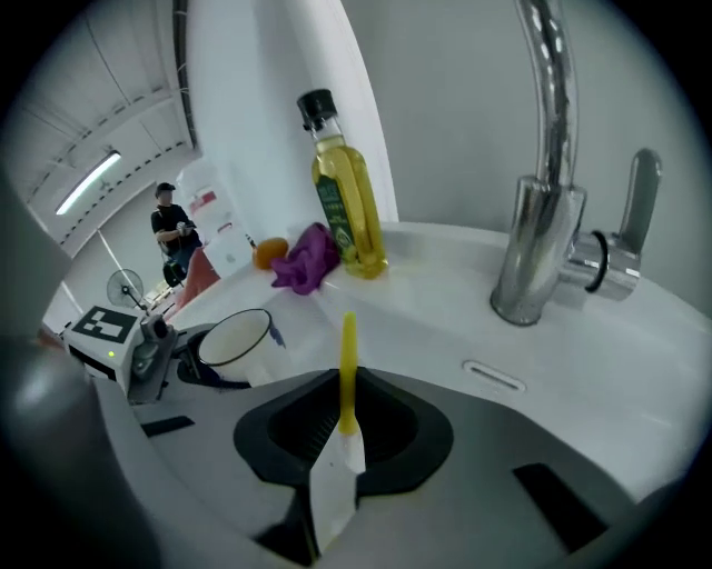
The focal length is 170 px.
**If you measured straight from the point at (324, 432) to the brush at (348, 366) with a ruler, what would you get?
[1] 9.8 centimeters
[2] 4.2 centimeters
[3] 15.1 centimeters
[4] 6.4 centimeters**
[2]

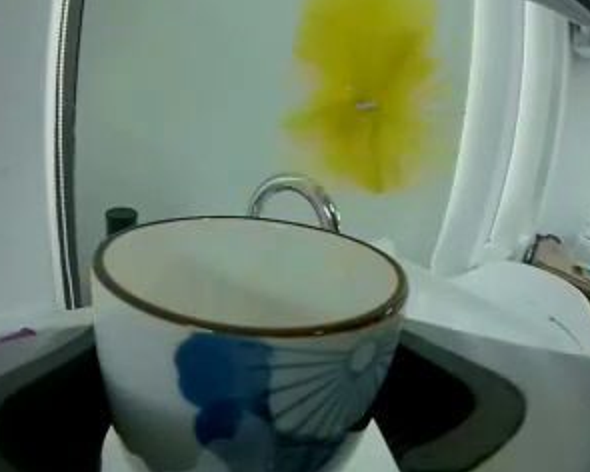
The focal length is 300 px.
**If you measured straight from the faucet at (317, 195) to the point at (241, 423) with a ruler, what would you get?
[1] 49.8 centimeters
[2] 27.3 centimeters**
[2]

